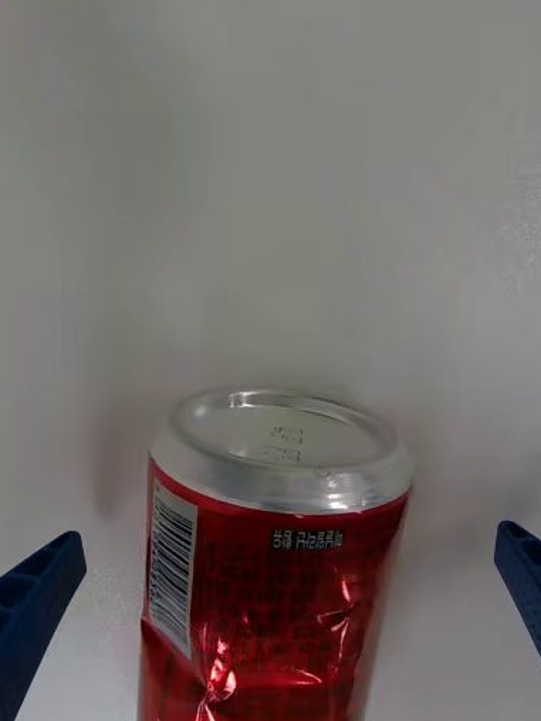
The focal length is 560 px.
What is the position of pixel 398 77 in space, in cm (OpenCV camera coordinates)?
(2.7, -6.0, 12.0)

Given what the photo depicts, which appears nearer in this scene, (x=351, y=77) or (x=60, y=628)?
(x=351, y=77)

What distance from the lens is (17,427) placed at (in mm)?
144

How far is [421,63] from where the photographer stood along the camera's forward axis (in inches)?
4.68

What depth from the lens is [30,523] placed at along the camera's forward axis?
0.150 m

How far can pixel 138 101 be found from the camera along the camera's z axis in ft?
0.410

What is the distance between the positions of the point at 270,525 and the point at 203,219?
0.073 m

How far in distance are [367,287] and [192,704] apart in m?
0.094

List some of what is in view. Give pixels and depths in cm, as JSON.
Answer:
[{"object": "dented shiny red can", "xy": [260, 623], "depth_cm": 9.3}]

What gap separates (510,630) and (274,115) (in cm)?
14.3

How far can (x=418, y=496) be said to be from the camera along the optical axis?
13.9cm

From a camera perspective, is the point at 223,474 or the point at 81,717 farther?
the point at 81,717

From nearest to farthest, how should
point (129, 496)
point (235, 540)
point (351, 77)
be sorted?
point (235, 540) → point (351, 77) → point (129, 496)

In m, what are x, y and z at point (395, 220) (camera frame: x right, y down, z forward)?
(0.028, -0.032, 0.126)

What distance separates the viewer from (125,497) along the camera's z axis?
145mm

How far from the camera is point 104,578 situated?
0.495ft

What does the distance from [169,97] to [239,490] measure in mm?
88

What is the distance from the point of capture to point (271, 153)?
0.125 meters
